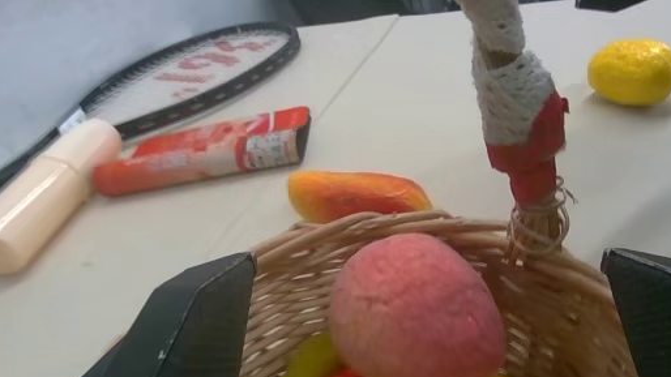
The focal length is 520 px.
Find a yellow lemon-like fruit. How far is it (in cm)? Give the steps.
Position in the image: (633, 72)
Edges: (634, 39), (634, 106)
Size in pixels = 106 − 39 = 67 px
Actual size ≈ 5.0 cm
Distance from the camera = focal length × actual size ÷ size in pixels = 520 × 5.0 ÷ 67 = 38.8 cm
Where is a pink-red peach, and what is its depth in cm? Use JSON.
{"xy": [414, 317], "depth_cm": 15.9}
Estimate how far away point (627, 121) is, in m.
0.383
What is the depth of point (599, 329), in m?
0.159
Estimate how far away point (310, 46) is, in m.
0.688
